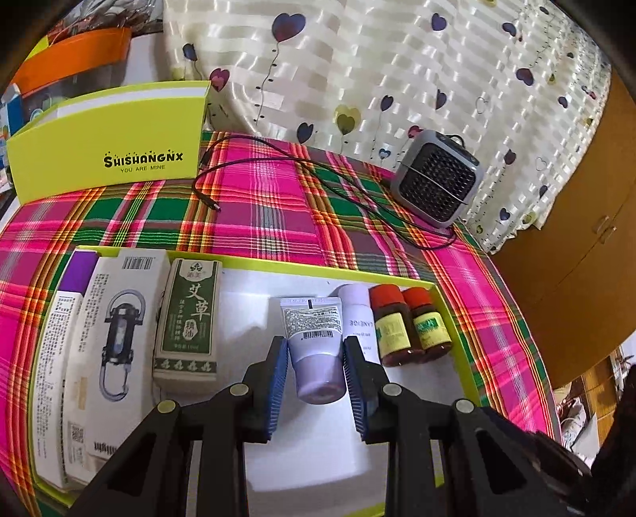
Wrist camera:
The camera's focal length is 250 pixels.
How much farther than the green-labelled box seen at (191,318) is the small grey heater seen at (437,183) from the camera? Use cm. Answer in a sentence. The front-to-back separation from the green-labelled box seen at (191,318) back to the small grey heater seen at (437,183) is 19.6 cm.
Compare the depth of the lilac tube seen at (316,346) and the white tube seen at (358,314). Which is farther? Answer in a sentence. From the camera's viewpoint, the farther of the lilac tube seen at (316,346) and the white tube seen at (358,314) is the white tube.
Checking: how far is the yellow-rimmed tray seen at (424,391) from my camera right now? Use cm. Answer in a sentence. Looking through the camera, the yellow-rimmed tray seen at (424,391) is about 16.3 cm away.
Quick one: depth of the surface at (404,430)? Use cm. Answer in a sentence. The surface at (404,430) lies at roughly 5.8 cm from the camera.
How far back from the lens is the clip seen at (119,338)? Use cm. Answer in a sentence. The clip seen at (119,338) is at a depth of 7.8 cm.
